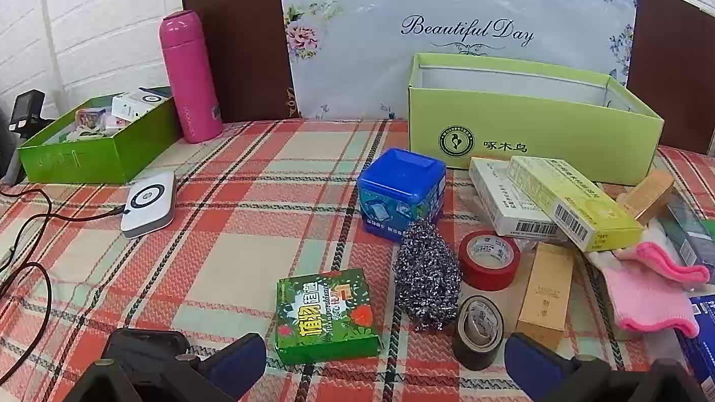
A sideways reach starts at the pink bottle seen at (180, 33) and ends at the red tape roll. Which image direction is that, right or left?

Right.

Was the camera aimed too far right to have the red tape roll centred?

No.

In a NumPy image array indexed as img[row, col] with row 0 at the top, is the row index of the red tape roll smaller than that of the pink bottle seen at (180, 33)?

No.

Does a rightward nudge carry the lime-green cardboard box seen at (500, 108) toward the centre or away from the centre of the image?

Away from the centre.

